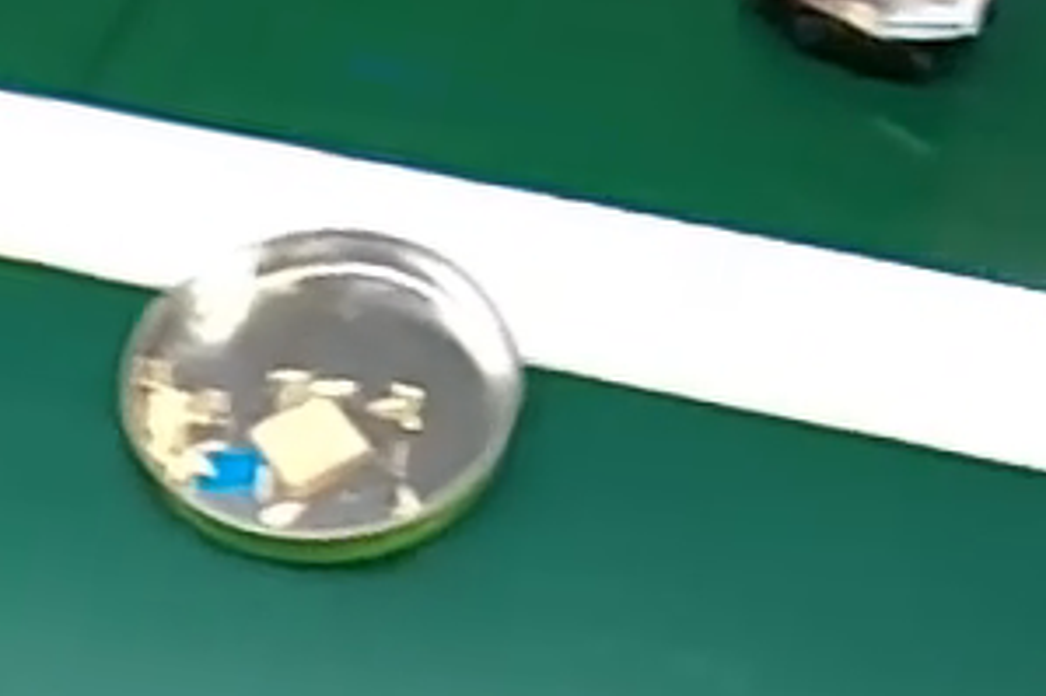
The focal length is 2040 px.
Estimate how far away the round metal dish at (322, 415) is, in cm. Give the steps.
Opposite edges: (118, 395), (524, 395)
Physical size ≈ 7.1 cm
Size in the image = 524 - 118 = 406 px
Distance = focal length · physical size / size in the image = 2040 · 7.1 / 406 = 35.7 cm
